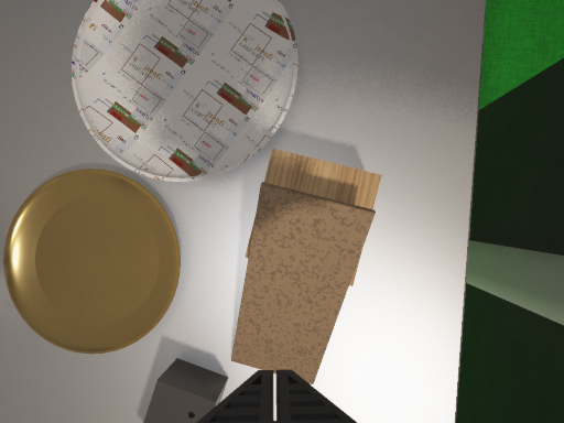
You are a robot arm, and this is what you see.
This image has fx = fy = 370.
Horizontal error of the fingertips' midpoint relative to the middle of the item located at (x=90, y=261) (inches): 6.5 inches
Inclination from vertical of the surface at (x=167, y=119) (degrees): 90°
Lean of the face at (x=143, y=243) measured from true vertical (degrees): 90°
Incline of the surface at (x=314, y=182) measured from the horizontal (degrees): 0°
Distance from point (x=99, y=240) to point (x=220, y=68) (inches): 6.8 inches
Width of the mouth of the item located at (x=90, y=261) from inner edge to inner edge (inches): 5.7 inches
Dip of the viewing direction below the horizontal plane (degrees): 86°
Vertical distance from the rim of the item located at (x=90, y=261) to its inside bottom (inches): 0.3 inches
